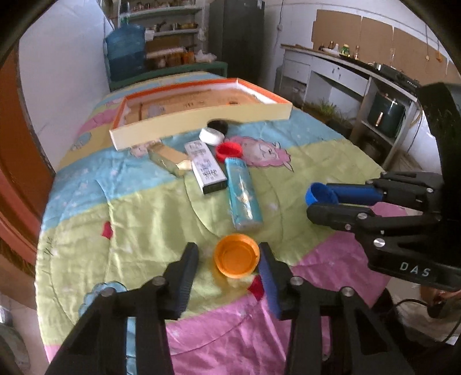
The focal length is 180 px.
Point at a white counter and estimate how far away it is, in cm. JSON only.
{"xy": [331, 69], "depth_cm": 82.4}
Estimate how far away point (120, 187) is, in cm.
16.0
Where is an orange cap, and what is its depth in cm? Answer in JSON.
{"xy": [236, 255], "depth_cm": 11.8}
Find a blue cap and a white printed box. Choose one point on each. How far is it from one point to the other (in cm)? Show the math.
Blue cap: pixel (320, 194), depth ≈ 14.1 cm
White printed box: pixel (207, 167), depth ≈ 17.0 cm
Difference across the image ≈ 10.4 cm
Depth difference = 17.0 - 14.1 = 2.9 cm
Distance = √(difference across the image² + depth difference²) = √(10.4² + 2.9²) = 10.8 cm
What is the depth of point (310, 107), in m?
1.190
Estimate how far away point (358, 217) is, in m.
0.091
